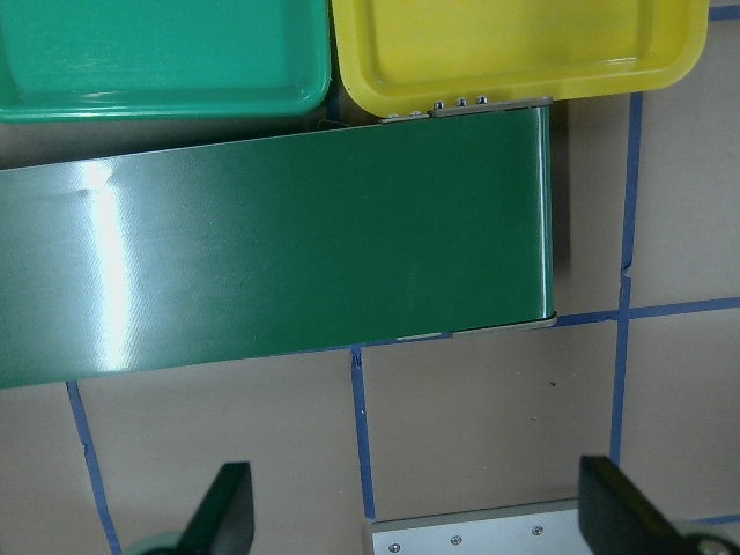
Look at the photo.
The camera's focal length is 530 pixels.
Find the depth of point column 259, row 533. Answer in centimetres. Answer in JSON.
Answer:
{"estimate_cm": 51.4}
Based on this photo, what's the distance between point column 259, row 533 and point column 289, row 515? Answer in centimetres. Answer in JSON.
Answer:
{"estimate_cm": 3.6}
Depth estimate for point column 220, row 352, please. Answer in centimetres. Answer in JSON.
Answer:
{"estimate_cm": 38.2}
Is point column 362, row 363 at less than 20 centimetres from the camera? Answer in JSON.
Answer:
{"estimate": false}
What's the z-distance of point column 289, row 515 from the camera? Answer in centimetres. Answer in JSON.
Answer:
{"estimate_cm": 51.0}
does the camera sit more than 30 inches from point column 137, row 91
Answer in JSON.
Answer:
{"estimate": false}
